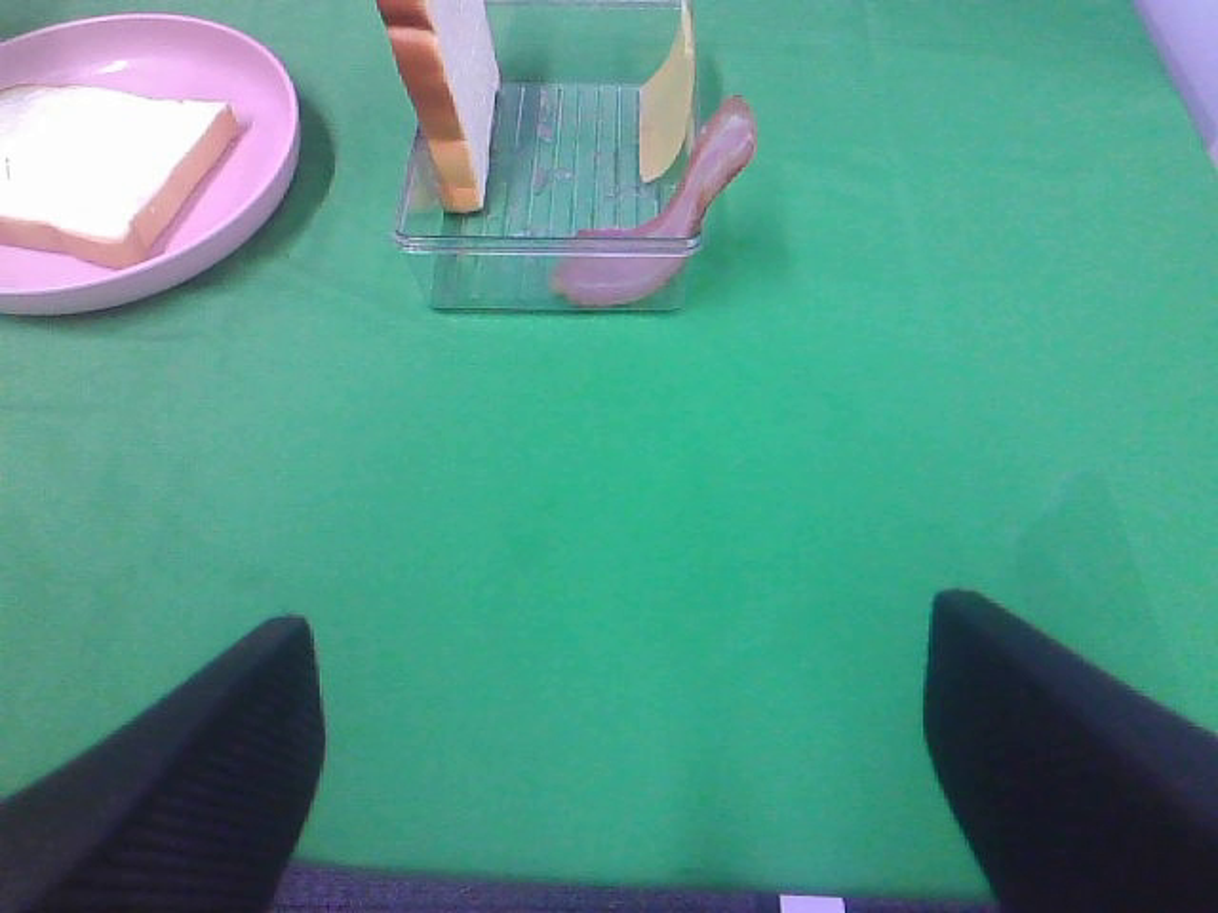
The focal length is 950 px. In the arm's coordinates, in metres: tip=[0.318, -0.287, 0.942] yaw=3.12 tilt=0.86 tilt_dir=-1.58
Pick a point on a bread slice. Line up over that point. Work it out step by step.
Bread slice: at (99, 162)
Spot straight below the gripper: (604, 836)
Error right in the image: about -0.238 m
Error up in the image: about 0.298 m
Image right, in the arm's axes = (cos(yaw), sin(yaw)) = (cos(3.12), sin(3.12)) = (-1.000, 0.022)
Image up, in the arm's axes = (-sin(yaw), cos(yaw)) = (-0.022, -1.000)
Move = error right * image right + error up * image up = -0.238 * (-1.000, 0.022) + 0.298 * (-0.022, -1.000) = (0.231, -0.303) m
Target = tip + move = (0.318, -0.287) + (0.231, -0.303) = (0.549, -0.590) m
Length of the move = sqrt(0.231^2 + (-0.303)^2) = 0.381 m
Lined up already (within 0.02 m)? 0.381 >= 0.02, so no
